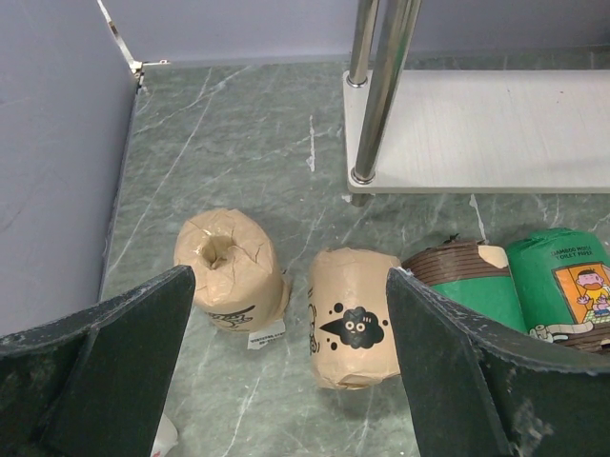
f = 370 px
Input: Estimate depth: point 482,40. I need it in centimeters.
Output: I'd estimate 63.9 centimeters.
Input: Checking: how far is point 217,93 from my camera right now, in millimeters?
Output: Approximately 610 millimeters.
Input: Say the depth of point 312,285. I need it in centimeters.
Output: 40.4 centimeters, roughly.
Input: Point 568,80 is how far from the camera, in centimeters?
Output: Its depth is about 52.9 centimeters.
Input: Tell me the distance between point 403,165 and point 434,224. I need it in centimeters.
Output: Approximately 9.7 centimeters.
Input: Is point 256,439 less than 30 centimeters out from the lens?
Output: nope
